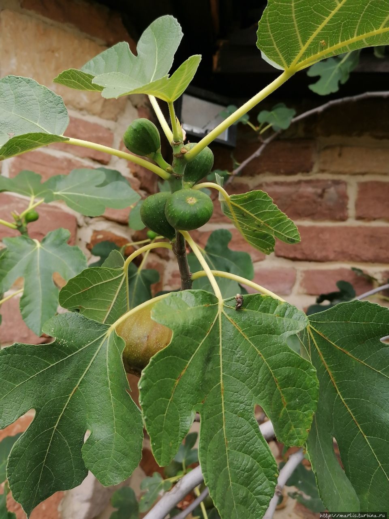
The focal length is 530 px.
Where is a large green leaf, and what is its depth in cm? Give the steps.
Pixel: (138, 67)
Opposite edges: (55, 82), (199, 56)
Apparent size = √((199 - 55)² + (82 - 56)²) = 146 px
True size ≈ 10.2 cm
Depth = focal length × true size / apparent size = 530 × 10.2 / 146 = 37.0 cm
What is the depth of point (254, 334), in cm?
34.6
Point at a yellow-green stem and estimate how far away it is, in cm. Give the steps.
Pixel: (238, 114)
Opposite edges: (185, 159), (290, 71)
Apparent size = √((290 - 185)² + (159 - 71)²) = 137 px
True size ≈ 9.3 cm
Depth = focal length × true size / apparent size = 530 × 9.3 / 137 = 36.0 cm
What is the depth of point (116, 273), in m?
0.462
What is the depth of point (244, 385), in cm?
33.9
